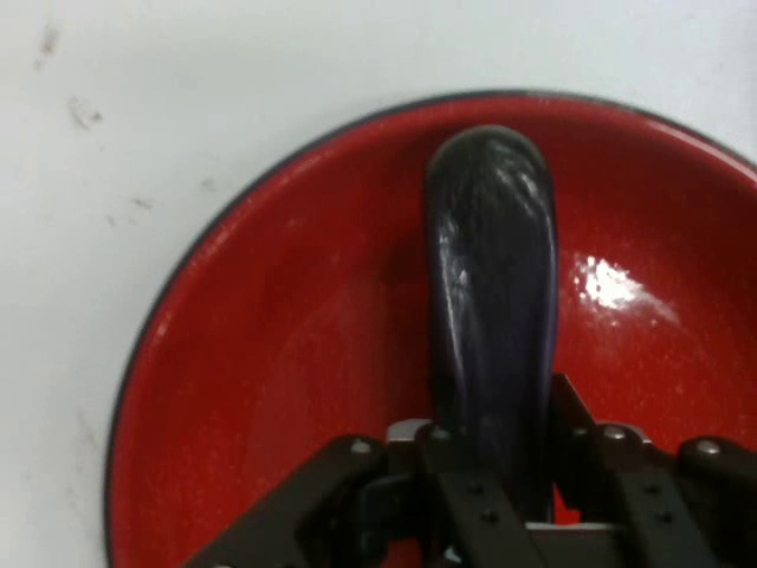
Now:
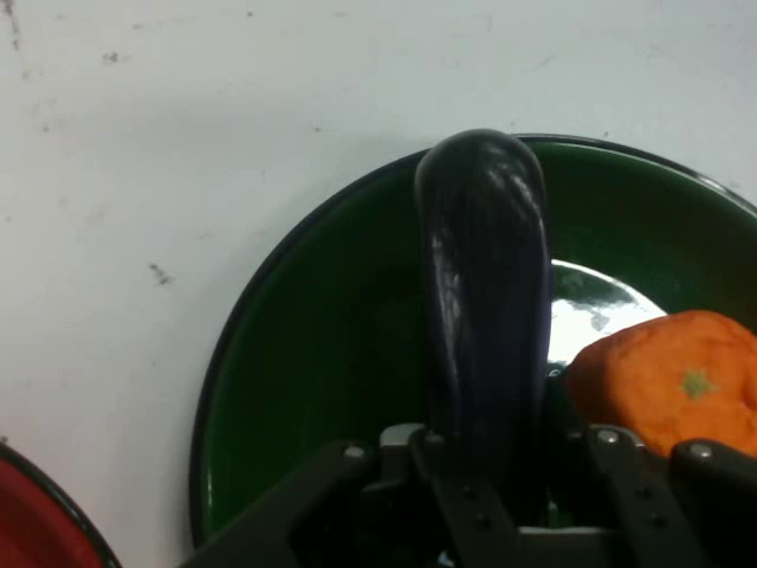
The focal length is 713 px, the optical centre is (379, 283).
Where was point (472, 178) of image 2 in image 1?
moved
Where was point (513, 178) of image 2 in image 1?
moved
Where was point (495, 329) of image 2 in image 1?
moved
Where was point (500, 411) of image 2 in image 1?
moved
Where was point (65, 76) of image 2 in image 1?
out of view
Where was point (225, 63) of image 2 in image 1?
out of view
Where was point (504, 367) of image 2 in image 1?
moved
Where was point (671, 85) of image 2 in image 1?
out of view
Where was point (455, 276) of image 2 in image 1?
moved
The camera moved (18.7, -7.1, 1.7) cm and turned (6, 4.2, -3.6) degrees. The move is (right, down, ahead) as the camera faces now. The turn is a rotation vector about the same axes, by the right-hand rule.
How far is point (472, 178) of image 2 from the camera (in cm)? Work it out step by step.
Match in image 1: it moved, so can't triangulate
Depth ≈ 16.0 cm
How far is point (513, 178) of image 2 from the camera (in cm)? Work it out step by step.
Match in image 1: it moved, so can't triangulate
Depth ≈ 16.1 cm
